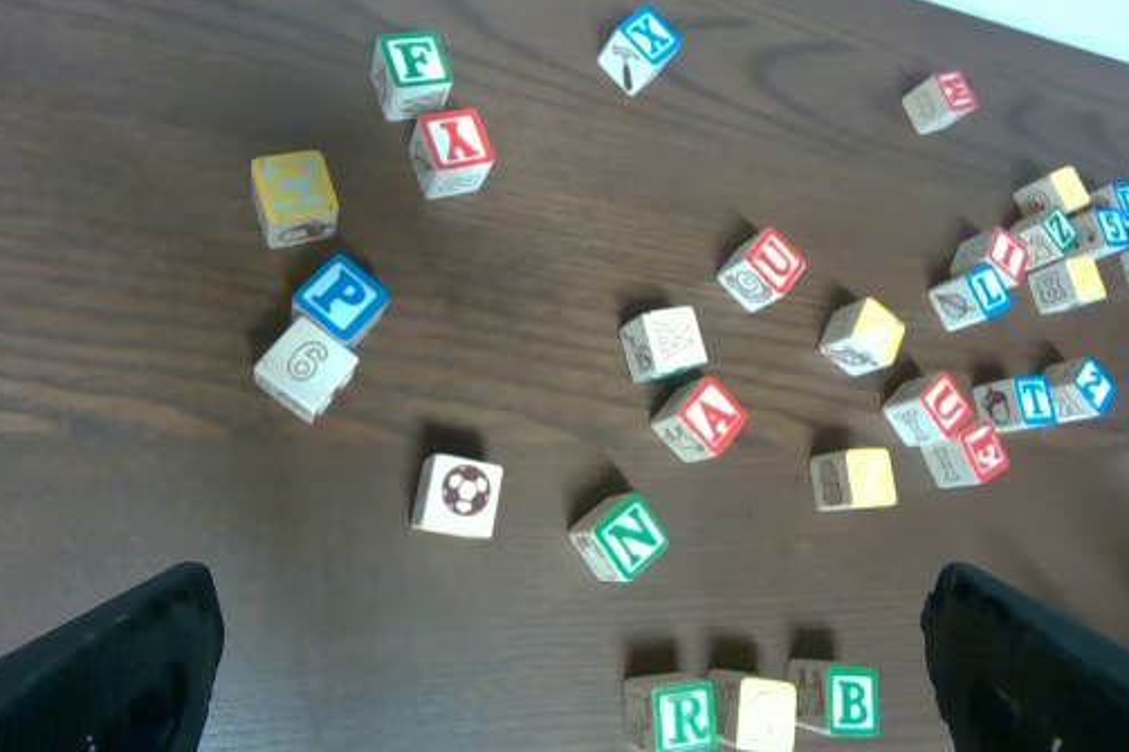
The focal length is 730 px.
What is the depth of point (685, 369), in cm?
36.8
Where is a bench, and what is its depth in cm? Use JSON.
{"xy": [113, 461], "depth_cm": 28.9}
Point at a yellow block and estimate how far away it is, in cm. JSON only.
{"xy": [766, 712], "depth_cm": 32.9}
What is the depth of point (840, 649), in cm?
38.4
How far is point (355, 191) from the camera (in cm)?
35.5
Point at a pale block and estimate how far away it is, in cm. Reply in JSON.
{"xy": [304, 362], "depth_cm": 29.5}
